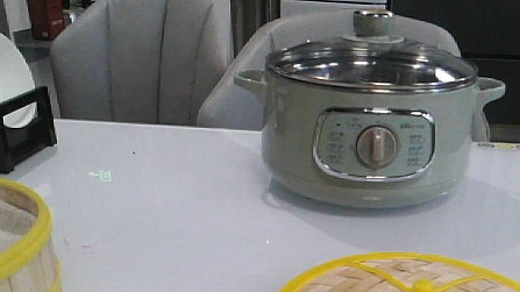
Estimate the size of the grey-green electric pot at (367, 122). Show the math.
Physical size ≈ 25.5 cm
Edges: (267, 56), (461, 176)
Size in pixels = √((461 − 267)² + (176 − 56)²) = 228 px
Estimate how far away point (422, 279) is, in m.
0.434
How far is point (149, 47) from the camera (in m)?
1.486
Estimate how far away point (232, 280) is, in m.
0.488
